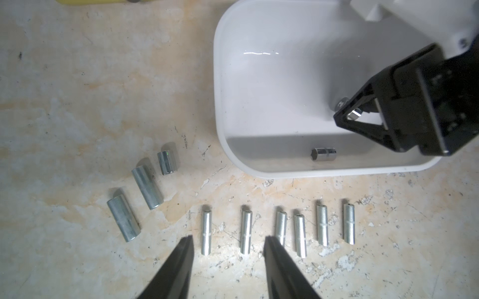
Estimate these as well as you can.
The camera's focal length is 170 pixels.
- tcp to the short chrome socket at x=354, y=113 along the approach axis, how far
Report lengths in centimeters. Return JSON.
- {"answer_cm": 11.1}
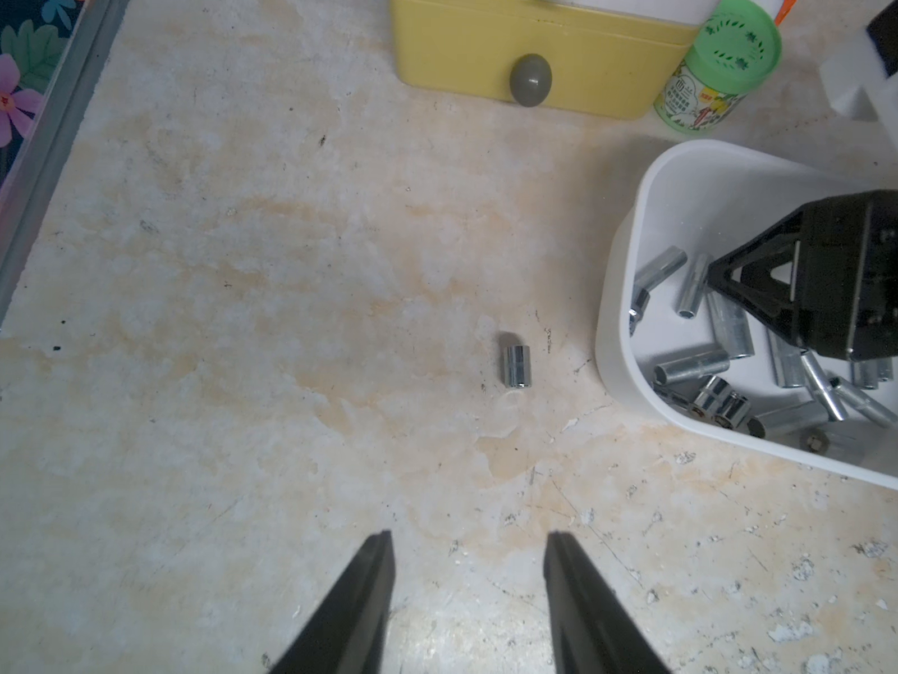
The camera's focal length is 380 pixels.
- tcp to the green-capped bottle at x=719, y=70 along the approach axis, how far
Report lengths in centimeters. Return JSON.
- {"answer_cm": 24.2}
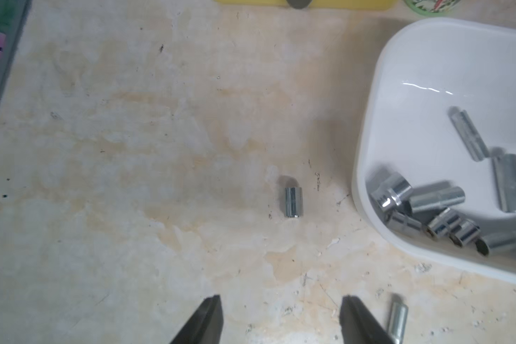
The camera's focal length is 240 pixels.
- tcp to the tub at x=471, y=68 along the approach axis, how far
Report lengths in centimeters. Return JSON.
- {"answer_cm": 16.1}
